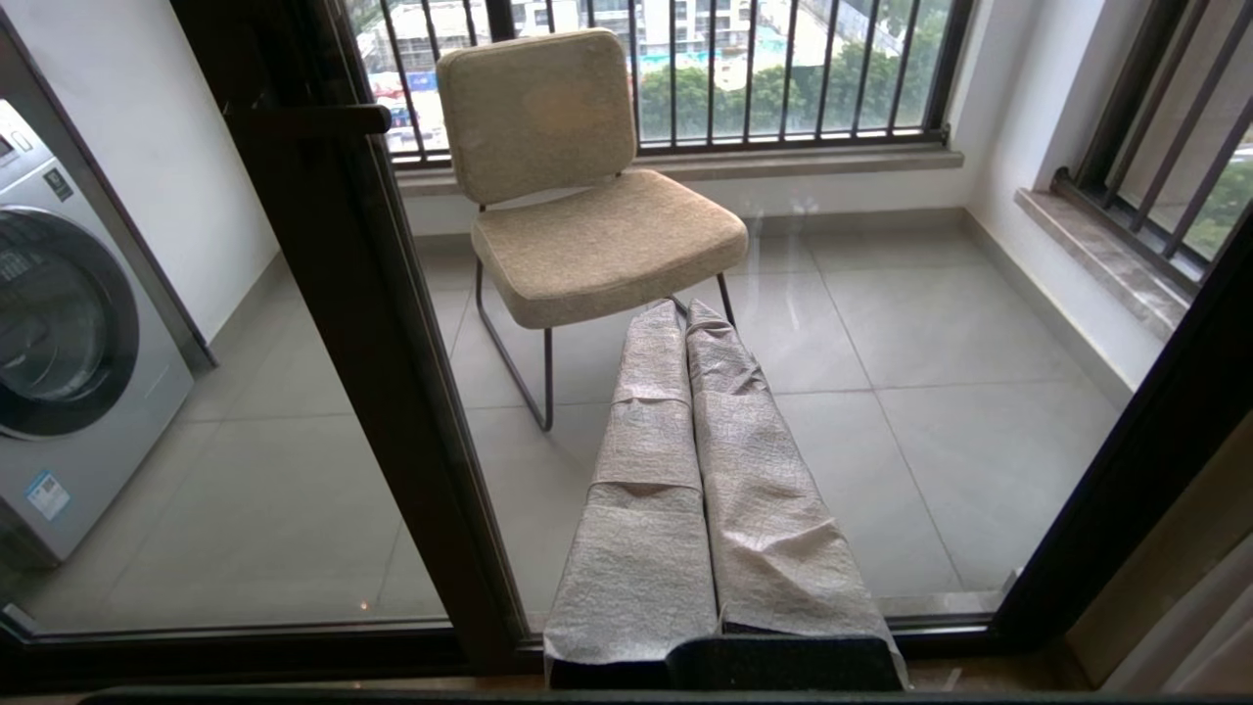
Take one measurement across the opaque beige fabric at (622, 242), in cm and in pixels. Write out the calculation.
Actual size: about 61.8 cm
Endpoints: (492, 277), (731, 213)
Size in pixels = sqrt((731 - 492)^2 + (277 - 213)^2) = 247 px
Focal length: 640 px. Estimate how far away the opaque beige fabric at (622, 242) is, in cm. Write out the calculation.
Distance = focal length * actual size / size in pixels = 640 * 61.8 / 247 = 160.1 cm
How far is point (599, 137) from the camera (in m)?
1.81
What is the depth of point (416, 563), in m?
1.39
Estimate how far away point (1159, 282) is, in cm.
154.6
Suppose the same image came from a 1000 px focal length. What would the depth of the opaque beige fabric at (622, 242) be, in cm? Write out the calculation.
Distance = focal length * actual size / size in pixels = 1000 * 61.8 / 247 = 250.2 cm
